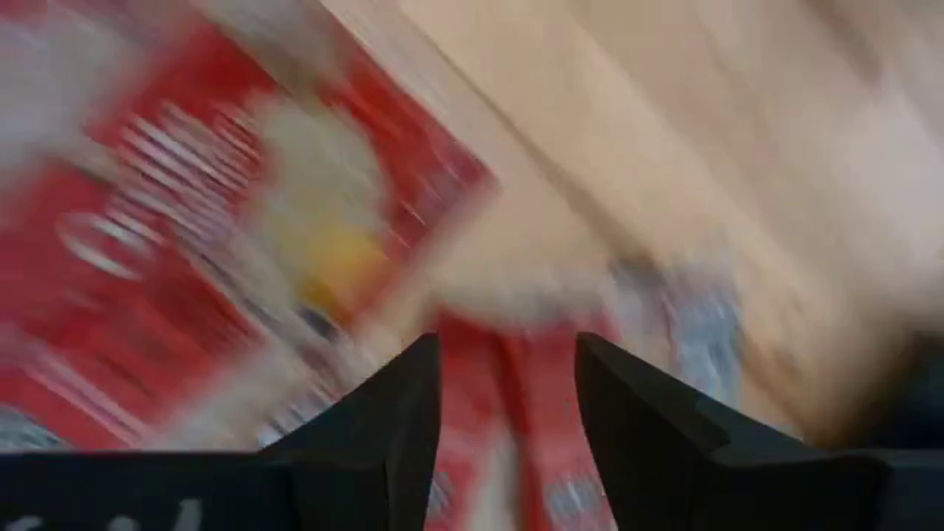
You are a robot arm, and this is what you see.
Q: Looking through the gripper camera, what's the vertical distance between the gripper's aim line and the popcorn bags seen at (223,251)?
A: Up: 1.0 cm
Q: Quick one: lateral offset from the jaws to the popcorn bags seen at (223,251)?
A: Left: 8.5 cm
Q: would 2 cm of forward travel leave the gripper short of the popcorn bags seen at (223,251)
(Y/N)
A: Y
